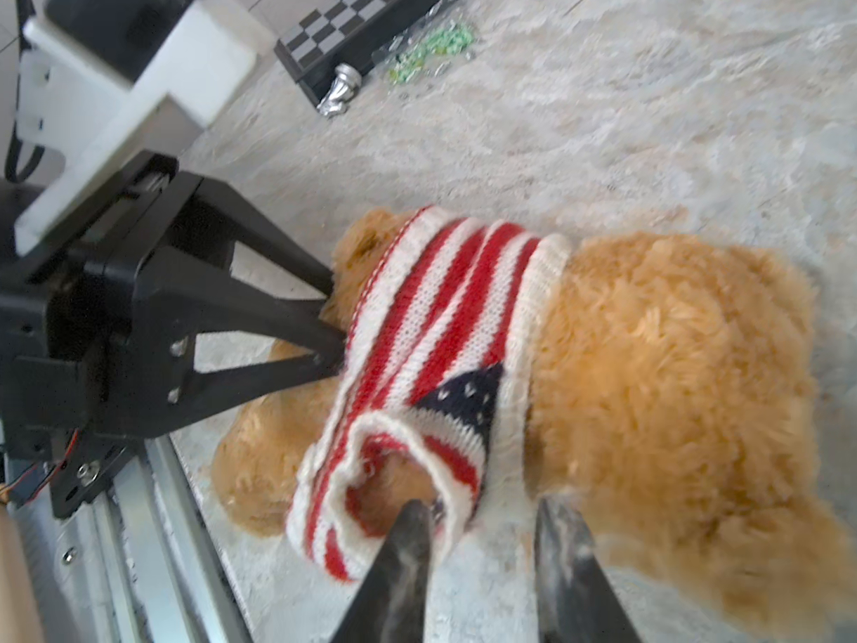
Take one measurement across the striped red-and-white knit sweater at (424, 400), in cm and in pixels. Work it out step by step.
Physical size ~ 6.5 cm
Edges: (341, 381), (523, 424)
Size in the image = sqrt((523 - 341)**2 + (424 - 381)**2) = 187 px
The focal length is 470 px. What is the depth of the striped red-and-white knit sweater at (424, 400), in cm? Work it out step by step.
Distance from the camera = focal length * physical size / size in the image = 470 * 6.5 / 187 = 16.3 cm
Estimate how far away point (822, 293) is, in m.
0.232
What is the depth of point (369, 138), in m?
0.453
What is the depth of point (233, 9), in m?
0.144
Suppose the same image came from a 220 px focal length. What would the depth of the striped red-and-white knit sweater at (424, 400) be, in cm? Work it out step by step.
Distance from the camera = focal length * physical size / size in the image = 220 * 6.5 / 187 = 7.6 cm
